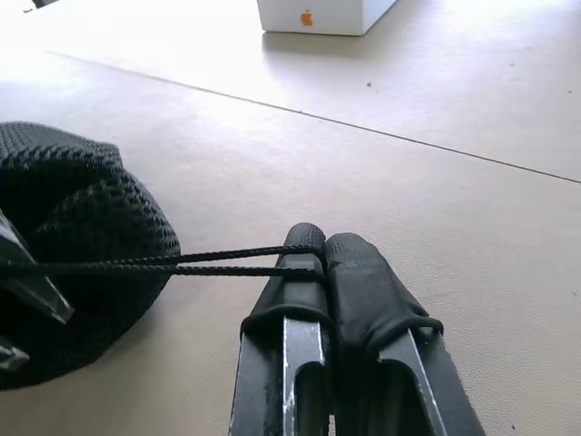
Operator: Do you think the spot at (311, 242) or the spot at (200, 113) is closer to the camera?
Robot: The spot at (311, 242)
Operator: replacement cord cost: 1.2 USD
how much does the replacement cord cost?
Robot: 1.2 USD
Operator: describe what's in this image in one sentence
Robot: A gripper with black-tipped fingers holds a black cord attached to a dark mesh fabric item on a pale surface, with part of a white box at the top.
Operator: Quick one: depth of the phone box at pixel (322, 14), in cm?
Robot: 28.7 cm
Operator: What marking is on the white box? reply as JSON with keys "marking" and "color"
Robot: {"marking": "apple logo", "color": "orange"}
